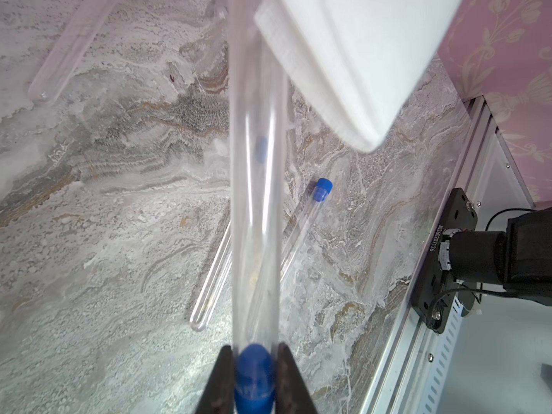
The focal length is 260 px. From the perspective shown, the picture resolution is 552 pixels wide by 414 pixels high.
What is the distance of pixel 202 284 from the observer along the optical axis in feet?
0.660

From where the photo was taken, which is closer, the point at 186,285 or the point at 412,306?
the point at 186,285

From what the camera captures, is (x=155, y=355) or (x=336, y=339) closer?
(x=155, y=355)

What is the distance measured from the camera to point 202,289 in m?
0.200

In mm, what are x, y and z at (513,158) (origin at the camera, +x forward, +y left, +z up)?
(576, -483, 94)

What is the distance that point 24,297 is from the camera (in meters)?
0.142

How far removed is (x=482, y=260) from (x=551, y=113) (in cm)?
34.9

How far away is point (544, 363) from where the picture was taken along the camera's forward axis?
569 mm

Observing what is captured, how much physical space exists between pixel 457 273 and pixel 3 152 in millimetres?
474

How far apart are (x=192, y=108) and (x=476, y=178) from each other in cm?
49.0

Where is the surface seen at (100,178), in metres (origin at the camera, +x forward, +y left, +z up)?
(0.169, 0.120, 0.018)

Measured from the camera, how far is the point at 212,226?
21.0cm

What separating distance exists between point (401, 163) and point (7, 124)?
392 millimetres

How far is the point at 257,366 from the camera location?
0.083m

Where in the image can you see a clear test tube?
(254, 182)

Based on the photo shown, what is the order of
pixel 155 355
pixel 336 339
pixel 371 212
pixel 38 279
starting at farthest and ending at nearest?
pixel 371 212 → pixel 336 339 → pixel 155 355 → pixel 38 279

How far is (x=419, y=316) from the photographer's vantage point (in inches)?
13.98

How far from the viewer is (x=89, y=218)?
16.3 centimetres
